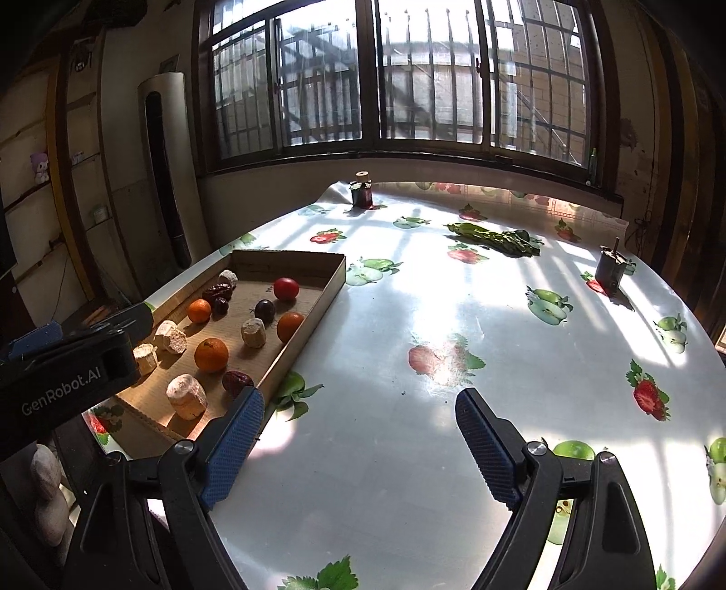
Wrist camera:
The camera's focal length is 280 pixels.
> Tell me which of the spot at (431,154) and the spot at (344,516) sits nearer to the lens.
the spot at (344,516)
> If I'm looking through this camera, how far away is the spot at (231,382)?
213 millimeters
> Quick sanity check: the spot at (215,195) more than 2200 millimeters out from the camera? (yes/no)
no
> Camera distance of the spot at (469,479)?
155 millimeters
> Check if the spot at (200,366) is closer to camera than the spot at (573,189). (yes/no)
yes
> Say how far the spot at (200,366) is from the spot at (344,516).
181 millimeters
